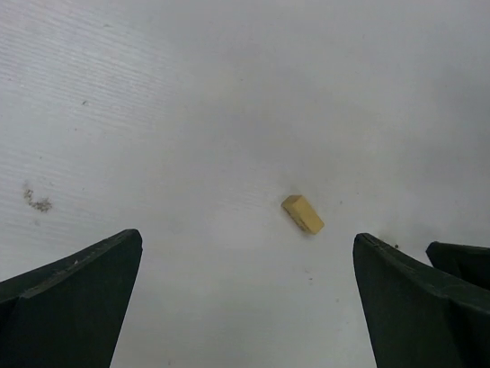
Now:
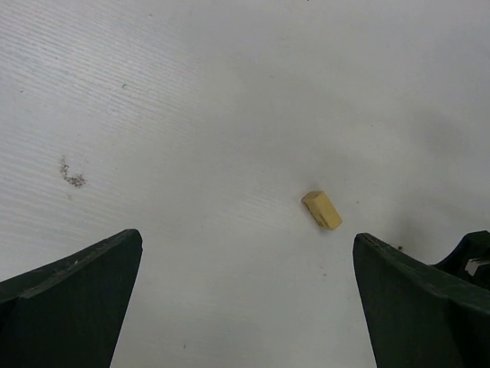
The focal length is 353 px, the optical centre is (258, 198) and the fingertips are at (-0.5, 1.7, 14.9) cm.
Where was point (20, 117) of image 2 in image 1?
out of view
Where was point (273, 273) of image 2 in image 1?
[257, 282]
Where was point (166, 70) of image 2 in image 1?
[129, 83]
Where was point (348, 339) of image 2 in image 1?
[339, 342]
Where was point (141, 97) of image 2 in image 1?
[104, 113]
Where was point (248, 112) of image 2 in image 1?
[220, 118]
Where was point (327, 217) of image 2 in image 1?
[308, 221]
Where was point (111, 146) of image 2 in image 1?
[77, 166]
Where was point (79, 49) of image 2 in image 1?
[33, 69]
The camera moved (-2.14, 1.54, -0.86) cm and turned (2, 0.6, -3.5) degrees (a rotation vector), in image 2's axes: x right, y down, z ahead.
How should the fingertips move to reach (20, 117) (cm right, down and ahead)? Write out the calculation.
In image 1: out of view, so can't triangulate
Depth ≈ 22.0 cm
Right of the camera ≈ -15.1 cm
Down from the camera ≈ -5.1 cm
From the fingertips = (right, down, depth) - fingertips = (-15.1, -5.1, 22.0) - (-0.5, 1.7, 14.9) = (-14.6, -6.8, 7.1) cm
Is that point where the fingertips would close? no
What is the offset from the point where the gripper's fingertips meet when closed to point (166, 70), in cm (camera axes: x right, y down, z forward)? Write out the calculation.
In image 1: (129, 83)
Lens distortion: small
Corrected for the turn = (129, 83) rotated by (-2, -0.6, 3.5) degrees = (133, 88)
Shift in x = 133 - 166 = -33 px
Pixels from centre = 133 - 258 = -125 px
Depth = (focal length × move right - pixels from centre × move ahead) / shift = (353 × (-2.14) - (-125) × (-0.86)) / (-33) = (-755.42 - 107.5) / (-33) = -862.92 / (-33) = 26.1 cm
Right of the camera = (x - centre x) × depth / focal length = (166 - 258) × 26.1 / 353 = -6.8 cm
Down from the camera = (y - centre y) × depth / focal length = (70 - 198) × 26.1 / 353 = -9.5 cm
From the fingertips = (right, down, depth) - fingertips = (-6.8, -9.5, 26.1) - (-0.5, 1.7, 14.9) = (-6.3, -11.2, 11.2) cm
Is that point where the fingertips would close? no
